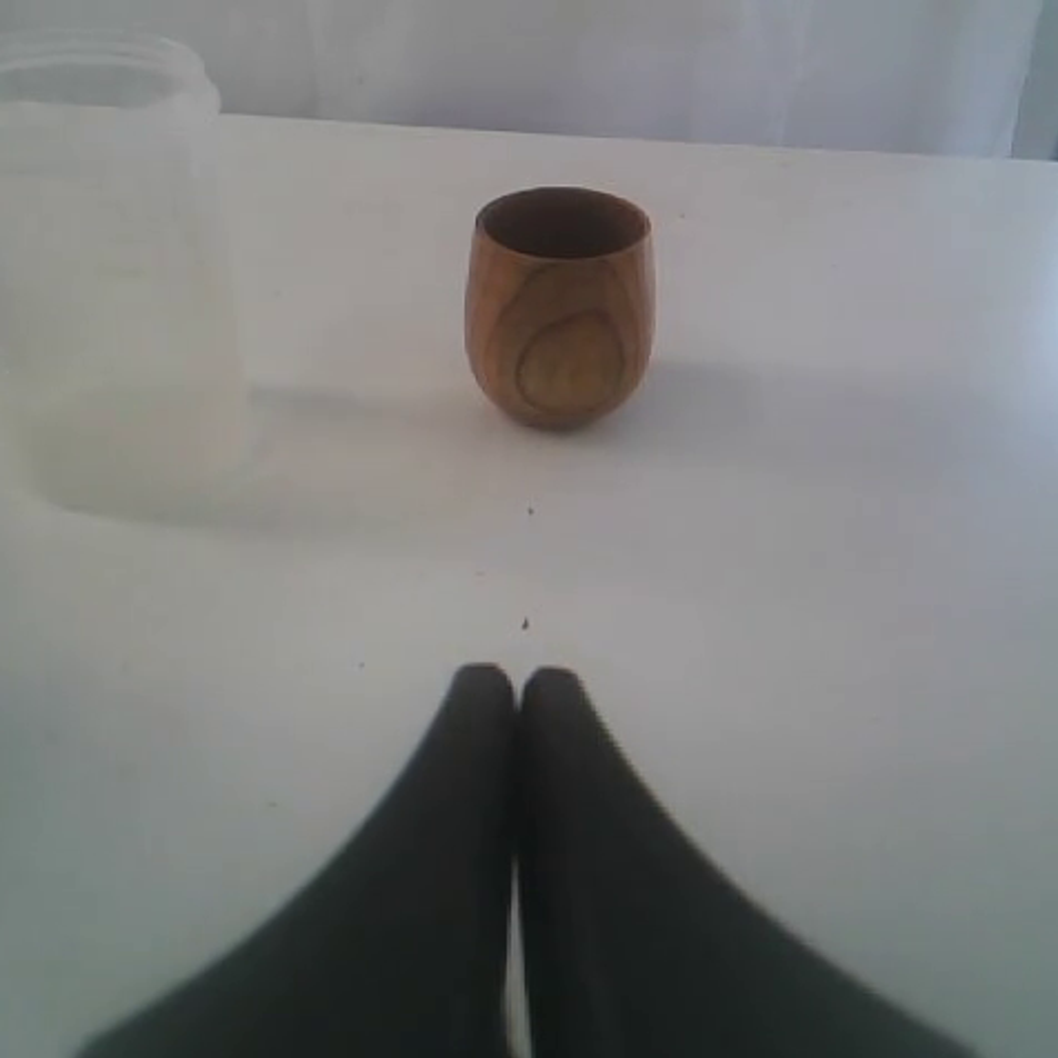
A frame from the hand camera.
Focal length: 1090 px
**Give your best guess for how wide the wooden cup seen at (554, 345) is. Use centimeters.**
7.5

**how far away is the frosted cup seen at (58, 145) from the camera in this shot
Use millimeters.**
323

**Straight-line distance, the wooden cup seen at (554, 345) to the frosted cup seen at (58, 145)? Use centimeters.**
19.0

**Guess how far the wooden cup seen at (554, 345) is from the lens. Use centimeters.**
43.1

